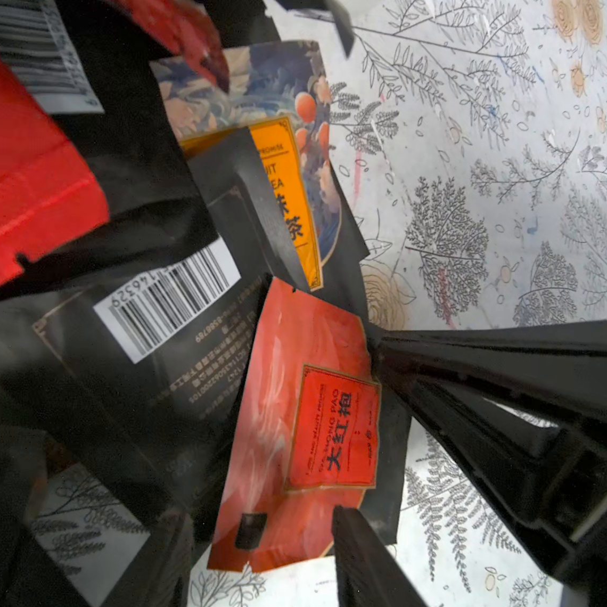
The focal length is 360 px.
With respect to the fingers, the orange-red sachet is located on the right.
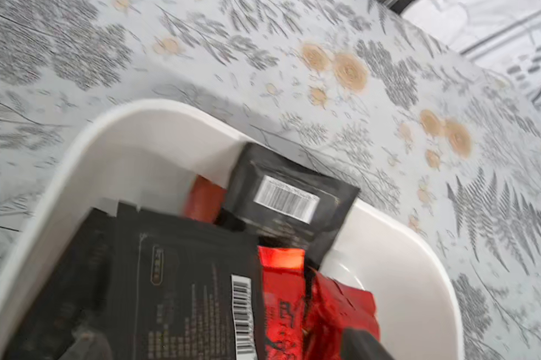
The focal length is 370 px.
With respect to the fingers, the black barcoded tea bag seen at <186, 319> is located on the left.
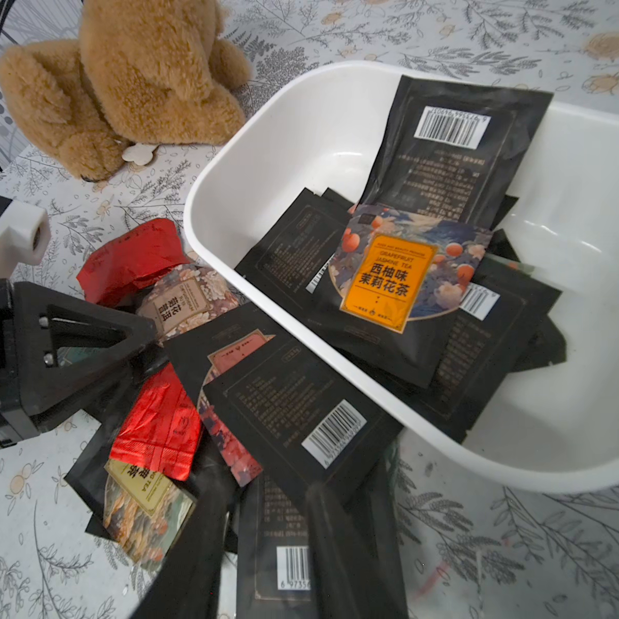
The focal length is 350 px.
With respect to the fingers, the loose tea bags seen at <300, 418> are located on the right.
